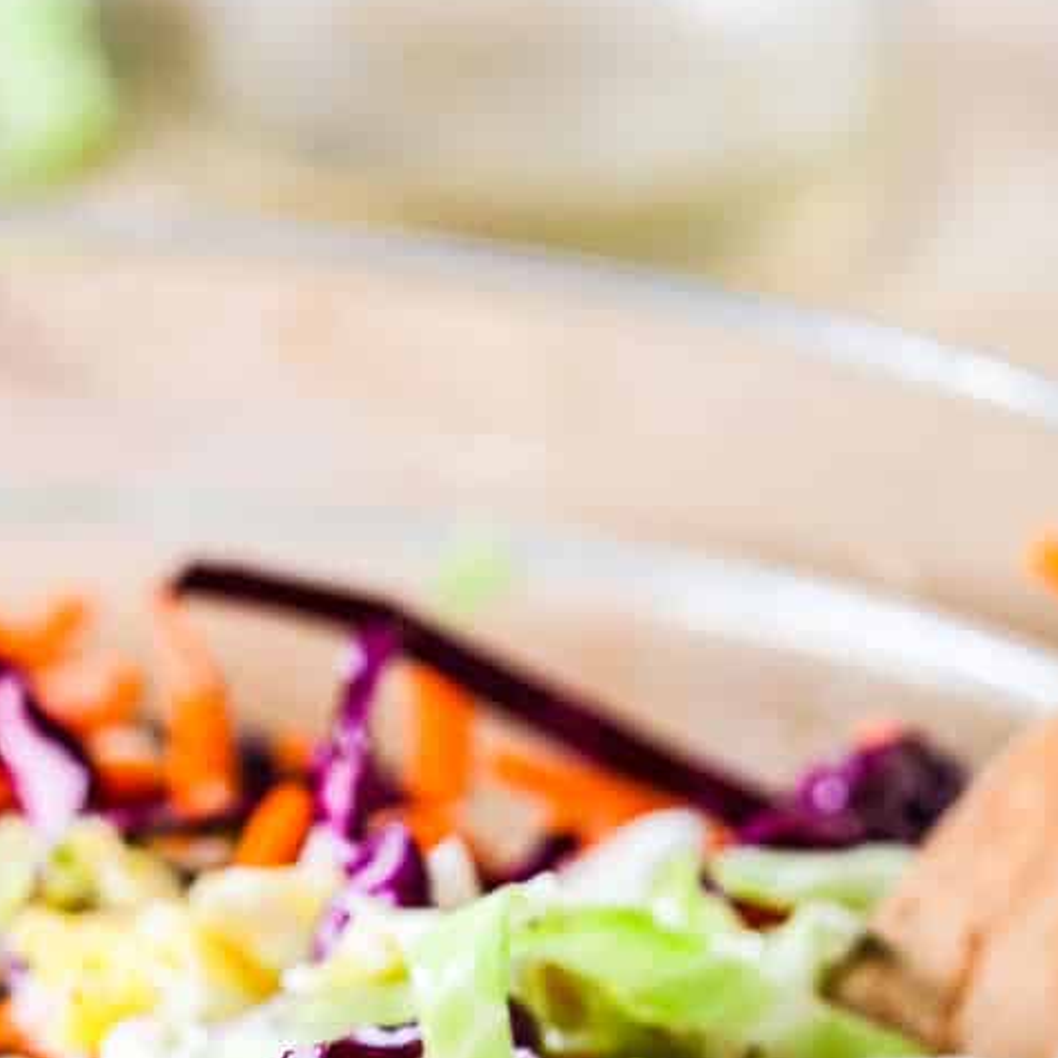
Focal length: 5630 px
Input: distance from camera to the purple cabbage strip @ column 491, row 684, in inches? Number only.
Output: 22.8
